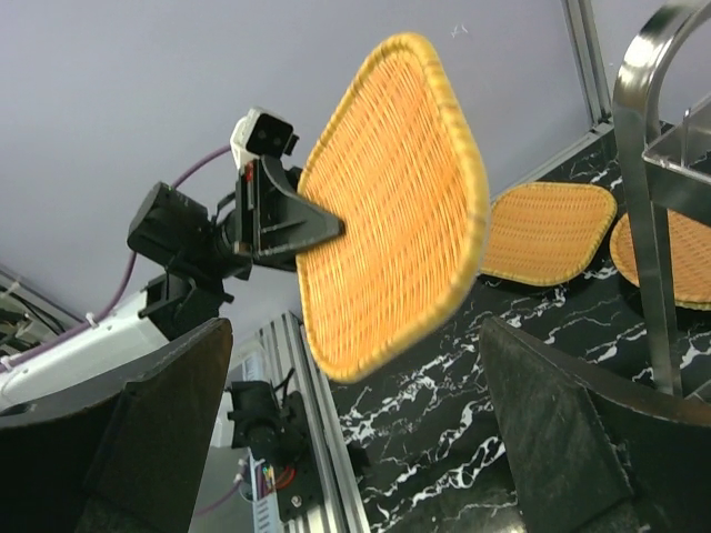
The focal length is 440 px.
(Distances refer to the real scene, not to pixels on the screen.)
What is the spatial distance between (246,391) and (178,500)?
20.68 inches

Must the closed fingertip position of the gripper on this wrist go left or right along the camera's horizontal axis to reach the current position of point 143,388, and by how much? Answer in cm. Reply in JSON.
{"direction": "left", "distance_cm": 4.3}

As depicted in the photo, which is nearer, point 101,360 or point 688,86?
point 101,360

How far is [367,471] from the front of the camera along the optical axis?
23.23 inches

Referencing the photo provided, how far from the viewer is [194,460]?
0.117 metres

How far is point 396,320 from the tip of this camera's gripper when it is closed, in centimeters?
10.4

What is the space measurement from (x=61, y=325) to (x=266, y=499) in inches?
18.81

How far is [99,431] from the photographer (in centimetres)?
7.5

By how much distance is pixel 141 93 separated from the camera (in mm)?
620

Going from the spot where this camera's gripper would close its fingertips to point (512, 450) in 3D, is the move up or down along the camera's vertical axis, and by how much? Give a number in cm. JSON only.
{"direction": "down", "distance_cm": 3.0}

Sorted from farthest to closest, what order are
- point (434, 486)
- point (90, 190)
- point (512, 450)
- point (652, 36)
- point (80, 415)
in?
point (90, 190) → point (434, 486) → point (652, 36) → point (512, 450) → point (80, 415)

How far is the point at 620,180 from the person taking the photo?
0.680 m

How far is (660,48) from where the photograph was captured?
0.193 metres

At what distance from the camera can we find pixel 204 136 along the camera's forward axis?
67.6 cm

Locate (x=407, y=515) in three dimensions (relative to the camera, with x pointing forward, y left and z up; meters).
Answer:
(0.525, -0.057, -0.297)

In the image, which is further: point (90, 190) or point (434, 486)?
point (90, 190)

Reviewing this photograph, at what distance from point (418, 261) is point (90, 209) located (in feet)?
2.144

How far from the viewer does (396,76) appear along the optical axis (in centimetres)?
27.8

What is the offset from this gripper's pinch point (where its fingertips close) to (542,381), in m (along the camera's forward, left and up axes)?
(-0.051, -0.043, -0.006)

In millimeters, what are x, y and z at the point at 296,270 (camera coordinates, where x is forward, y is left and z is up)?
(399, 58, 1)

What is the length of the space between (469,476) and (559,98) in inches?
26.58

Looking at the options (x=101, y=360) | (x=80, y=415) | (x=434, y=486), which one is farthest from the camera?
(x=434, y=486)

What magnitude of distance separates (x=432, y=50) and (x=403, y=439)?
0.498 meters

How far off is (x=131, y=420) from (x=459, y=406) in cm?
54.8

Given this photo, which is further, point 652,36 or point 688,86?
point 688,86

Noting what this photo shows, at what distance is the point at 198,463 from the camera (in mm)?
119

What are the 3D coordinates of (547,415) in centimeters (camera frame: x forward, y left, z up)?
(9.6, -4.2, -3.2)
